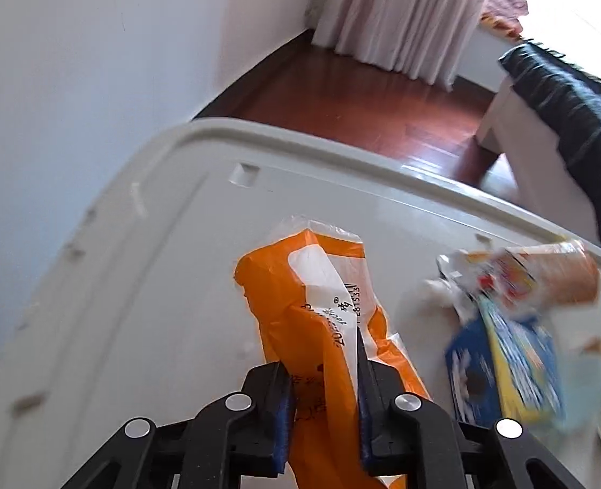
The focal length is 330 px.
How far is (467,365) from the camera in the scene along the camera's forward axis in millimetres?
174

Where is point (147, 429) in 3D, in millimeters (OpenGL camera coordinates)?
(-37, -43, -63)

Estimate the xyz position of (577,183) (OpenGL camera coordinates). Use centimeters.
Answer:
(59.8, 14.6, -52.2)

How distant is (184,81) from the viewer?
2.241 feet

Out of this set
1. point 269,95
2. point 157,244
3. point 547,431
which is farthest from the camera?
point 269,95

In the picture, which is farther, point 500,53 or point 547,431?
point 500,53

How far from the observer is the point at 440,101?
147.4 cm

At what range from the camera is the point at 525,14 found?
4.058 feet

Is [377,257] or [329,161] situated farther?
[329,161]

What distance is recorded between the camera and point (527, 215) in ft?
1.023

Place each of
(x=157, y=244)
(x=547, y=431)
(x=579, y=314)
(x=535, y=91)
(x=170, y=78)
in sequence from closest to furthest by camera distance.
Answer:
(x=547, y=431)
(x=157, y=244)
(x=579, y=314)
(x=170, y=78)
(x=535, y=91)

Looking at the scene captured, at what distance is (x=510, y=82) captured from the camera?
96.8cm

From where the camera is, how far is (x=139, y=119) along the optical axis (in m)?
0.572

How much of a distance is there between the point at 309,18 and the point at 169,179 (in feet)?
5.640

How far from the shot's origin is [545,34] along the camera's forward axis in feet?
4.341

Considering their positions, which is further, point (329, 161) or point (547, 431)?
point (329, 161)

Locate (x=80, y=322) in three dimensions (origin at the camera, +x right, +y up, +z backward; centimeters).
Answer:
(-14.0, -4.6, -17.1)

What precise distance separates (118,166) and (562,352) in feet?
2.374

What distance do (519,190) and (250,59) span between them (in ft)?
3.246

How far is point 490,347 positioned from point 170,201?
0.816ft

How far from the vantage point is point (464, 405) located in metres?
0.163

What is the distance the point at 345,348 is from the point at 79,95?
0.528 m

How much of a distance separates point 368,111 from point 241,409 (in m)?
1.301
